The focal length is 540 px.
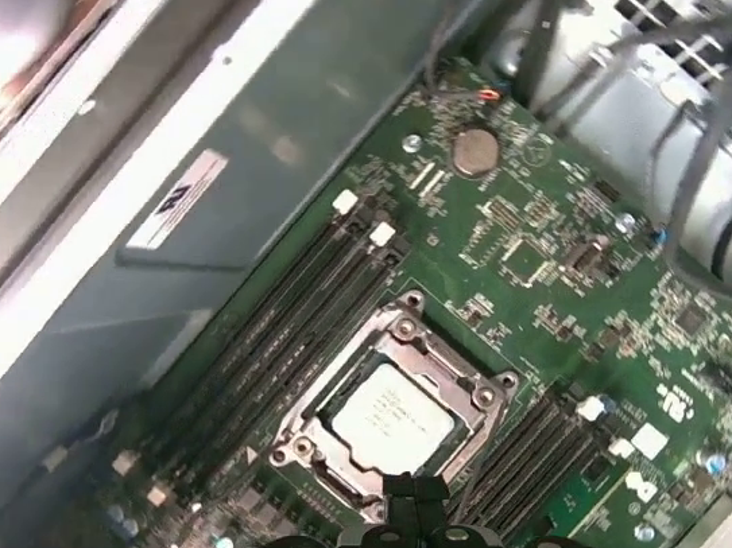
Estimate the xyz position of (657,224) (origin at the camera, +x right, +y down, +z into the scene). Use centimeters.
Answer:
(13.1, -2.3, 23.6)

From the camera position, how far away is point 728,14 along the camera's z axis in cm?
20.0

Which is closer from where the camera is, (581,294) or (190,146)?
(190,146)

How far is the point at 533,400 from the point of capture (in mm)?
239

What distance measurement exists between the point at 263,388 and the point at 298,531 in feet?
0.221

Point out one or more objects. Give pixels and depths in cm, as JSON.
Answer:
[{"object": "round silver coin battery", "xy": [477, 151], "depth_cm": 23.5}, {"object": "cpu", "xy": [391, 416], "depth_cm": 23.4}]

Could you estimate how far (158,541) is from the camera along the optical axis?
0.248m

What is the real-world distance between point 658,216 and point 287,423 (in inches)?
7.85

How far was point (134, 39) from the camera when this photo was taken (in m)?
0.094

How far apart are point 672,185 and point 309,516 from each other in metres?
0.232

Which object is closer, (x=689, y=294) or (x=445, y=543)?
(x=445, y=543)

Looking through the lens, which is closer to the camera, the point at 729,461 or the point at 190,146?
the point at 190,146

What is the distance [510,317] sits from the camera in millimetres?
240

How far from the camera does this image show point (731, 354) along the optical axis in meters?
0.234

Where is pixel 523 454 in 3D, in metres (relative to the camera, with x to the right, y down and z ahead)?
(0.071, 0.082, 0.236)

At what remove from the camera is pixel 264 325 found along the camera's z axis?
0.245m

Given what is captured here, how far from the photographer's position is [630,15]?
0.239 meters

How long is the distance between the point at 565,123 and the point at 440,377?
13.5cm
